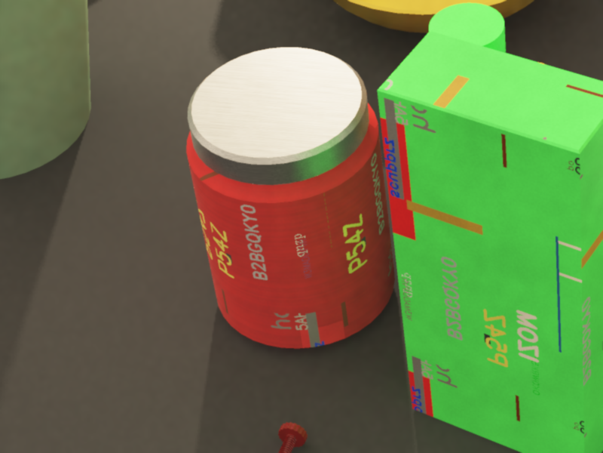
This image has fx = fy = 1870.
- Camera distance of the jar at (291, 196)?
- 761 millimetres
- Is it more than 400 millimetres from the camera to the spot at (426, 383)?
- yes
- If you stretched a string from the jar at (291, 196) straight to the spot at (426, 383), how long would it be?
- 97 millimetres
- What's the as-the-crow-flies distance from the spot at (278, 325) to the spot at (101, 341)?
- 88 millimetres
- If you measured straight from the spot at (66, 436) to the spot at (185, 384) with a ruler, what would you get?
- 56 millimetres
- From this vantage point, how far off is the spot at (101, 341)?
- 846 millimetres
